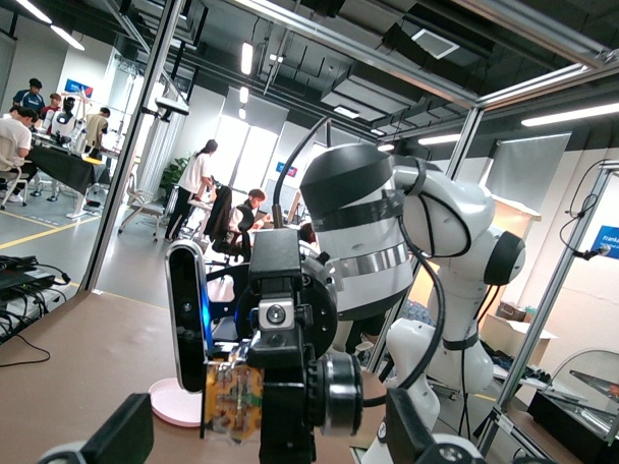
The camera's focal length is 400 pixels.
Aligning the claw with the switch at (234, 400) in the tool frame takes 2.5 cm left and 2.8 cm down.
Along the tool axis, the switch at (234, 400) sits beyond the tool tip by 5.5 cm.
